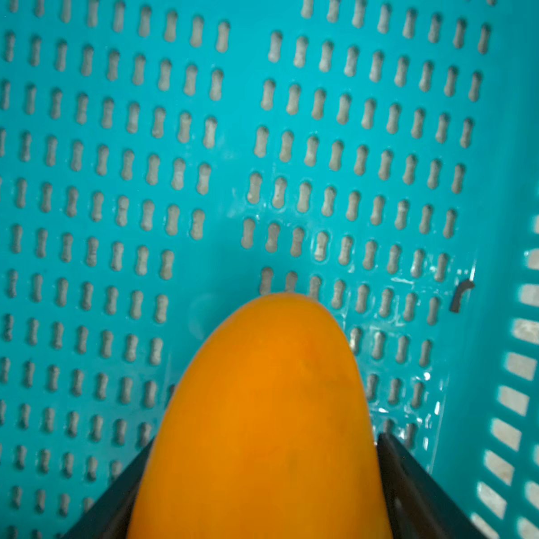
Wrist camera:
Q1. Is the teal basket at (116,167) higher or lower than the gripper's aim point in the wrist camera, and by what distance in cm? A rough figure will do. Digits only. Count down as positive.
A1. -7

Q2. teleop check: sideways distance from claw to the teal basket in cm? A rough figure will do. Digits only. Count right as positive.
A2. -6

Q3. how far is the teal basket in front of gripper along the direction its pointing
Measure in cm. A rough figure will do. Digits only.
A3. 5

